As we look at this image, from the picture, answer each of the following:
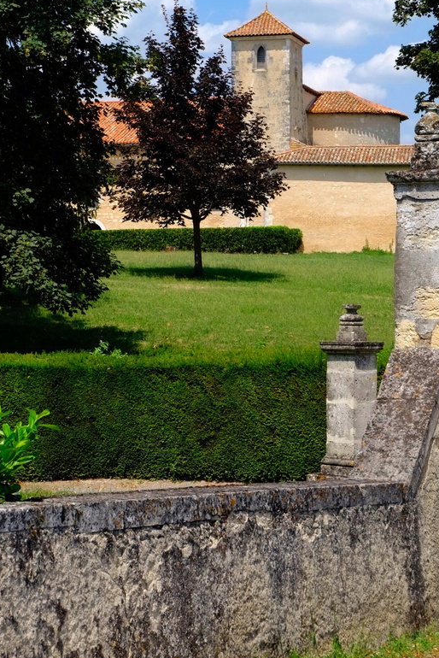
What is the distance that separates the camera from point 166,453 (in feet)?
44.4

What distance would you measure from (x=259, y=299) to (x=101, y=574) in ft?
73.5

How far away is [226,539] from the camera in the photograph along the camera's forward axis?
432 cm

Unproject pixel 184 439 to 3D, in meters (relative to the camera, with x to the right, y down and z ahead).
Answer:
(-0.50, 1.58, 13.53)

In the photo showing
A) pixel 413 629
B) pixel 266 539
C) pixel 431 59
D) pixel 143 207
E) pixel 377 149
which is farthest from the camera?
pixel 377 149

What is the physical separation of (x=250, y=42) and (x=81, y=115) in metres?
35.3

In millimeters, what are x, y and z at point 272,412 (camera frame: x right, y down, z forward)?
(742, 1174, 13343)

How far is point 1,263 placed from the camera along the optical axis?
18.2m

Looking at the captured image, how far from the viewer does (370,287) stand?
1141 inches

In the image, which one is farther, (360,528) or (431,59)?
(431,59)

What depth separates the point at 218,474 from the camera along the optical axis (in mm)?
13476

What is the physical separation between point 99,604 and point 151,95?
17700 millimetres

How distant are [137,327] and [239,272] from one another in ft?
32.1

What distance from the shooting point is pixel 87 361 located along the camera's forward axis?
1386cm

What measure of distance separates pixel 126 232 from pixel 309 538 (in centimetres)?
3602

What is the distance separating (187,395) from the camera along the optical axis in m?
13.5

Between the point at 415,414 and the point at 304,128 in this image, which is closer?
the point at 415,414

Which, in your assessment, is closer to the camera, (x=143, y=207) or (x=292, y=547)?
(x=292, y=547)

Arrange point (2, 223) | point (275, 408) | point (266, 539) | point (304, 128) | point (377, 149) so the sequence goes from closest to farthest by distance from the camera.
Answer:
1. point (266, 539)
2. point (275, 408)
3. point (2, 223)
4. point (377, 149)
5. point (304, 128)

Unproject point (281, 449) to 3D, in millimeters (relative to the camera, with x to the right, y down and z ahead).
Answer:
(877, 1698, 13388)

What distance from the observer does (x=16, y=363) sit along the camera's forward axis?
547 inches

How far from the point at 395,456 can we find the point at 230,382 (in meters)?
8.02

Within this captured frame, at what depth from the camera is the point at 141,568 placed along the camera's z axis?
13.2ft
